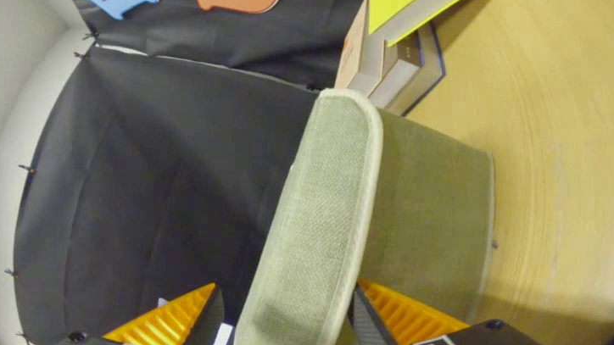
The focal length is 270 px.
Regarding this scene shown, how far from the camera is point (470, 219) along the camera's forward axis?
0.184 meters

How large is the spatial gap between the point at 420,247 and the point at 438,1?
0.333 metres

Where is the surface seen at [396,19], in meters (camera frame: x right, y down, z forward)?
(0.131, -0.243, 0.311)

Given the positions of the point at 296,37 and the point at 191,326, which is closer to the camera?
the point at 191,326

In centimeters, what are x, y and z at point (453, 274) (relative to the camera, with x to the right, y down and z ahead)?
(11.0, 8.6, 16.8)

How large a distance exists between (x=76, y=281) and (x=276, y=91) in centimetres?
121.2

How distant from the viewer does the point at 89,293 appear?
721 millimetres

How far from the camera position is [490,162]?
8.41 inches

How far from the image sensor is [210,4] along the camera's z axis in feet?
2.256

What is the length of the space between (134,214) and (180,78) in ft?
2.076

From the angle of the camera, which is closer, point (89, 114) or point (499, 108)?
point (499, 108)

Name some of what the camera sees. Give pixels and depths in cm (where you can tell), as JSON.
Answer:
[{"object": "wooden worktop", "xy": [572, 137]}, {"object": "green fabric wall", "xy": [437, 214], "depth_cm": 17.1}, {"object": "sage-green fabric lid", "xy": [318, 239], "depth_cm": 12.6}]

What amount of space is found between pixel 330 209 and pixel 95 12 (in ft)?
4.689

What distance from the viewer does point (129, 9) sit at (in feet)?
2.381

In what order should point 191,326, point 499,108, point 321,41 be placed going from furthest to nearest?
point 321,41
point 499,108
point 191,326

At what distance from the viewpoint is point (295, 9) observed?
2.156 ft

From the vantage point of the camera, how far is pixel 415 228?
0.532ft

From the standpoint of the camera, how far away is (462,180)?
190 millimetres
